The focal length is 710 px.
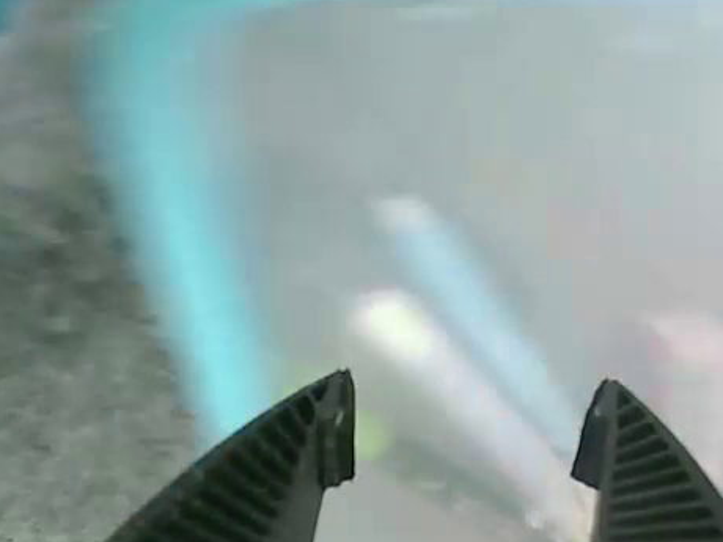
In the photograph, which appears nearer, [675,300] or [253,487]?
[253,487]

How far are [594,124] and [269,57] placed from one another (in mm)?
97

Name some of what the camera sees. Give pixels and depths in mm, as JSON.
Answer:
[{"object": "blue pen", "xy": [466, 310], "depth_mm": 208}]

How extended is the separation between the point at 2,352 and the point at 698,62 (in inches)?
8.59

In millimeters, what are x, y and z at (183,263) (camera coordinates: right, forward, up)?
(-50, 203, 2)

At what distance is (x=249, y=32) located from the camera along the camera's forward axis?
0.666 feet

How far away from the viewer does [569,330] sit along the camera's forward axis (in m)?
0.210

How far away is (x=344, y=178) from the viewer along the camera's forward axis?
0.675ft

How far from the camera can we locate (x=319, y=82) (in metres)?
0.205

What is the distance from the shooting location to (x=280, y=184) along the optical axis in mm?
204

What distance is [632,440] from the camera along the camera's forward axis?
111 millimetres

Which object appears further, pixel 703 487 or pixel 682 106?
pixel 682 106

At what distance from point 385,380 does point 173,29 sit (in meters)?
0.115

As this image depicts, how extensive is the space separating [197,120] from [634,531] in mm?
159

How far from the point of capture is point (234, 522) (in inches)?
3.73

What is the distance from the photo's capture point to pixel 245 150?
204 mm

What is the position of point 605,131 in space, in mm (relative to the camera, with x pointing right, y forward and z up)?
(74, 210, 42)
